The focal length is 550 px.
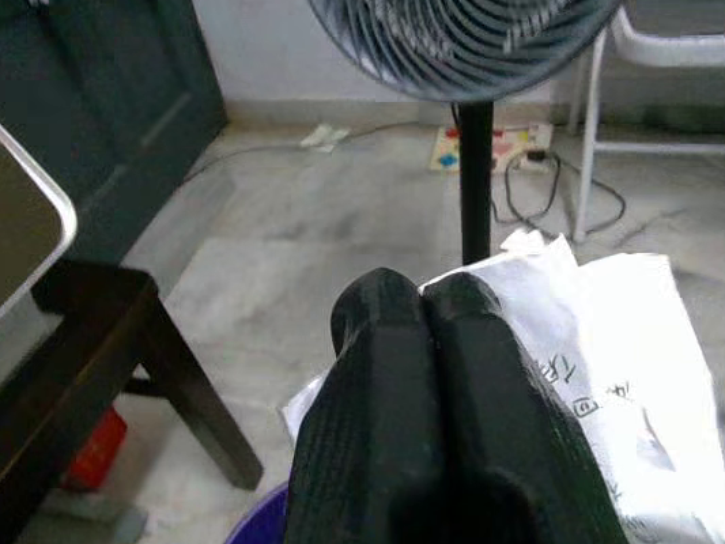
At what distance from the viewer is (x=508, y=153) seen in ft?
4.176

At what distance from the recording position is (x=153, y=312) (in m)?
0.547

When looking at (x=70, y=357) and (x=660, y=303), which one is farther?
(x=70, y=357)

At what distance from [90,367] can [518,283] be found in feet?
1.509

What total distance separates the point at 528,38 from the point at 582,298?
0.354m

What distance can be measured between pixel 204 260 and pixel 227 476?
20.01 inches

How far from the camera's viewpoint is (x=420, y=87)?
453 mm

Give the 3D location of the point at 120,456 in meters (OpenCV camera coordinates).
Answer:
(-0.386, 0.295, 0.885)

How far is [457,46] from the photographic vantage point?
42.6cm

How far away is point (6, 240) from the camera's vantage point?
1.263ft

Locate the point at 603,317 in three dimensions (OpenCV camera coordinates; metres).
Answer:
(0.047, 0.009, 0.108)

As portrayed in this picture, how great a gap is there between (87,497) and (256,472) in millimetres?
261

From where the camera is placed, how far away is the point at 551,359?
106mm

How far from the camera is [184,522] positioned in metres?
0.802

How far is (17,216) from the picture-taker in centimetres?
39.3

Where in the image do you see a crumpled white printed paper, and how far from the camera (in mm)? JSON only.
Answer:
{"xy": [620, 384], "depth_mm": 104}

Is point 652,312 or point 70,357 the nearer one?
point 652,312
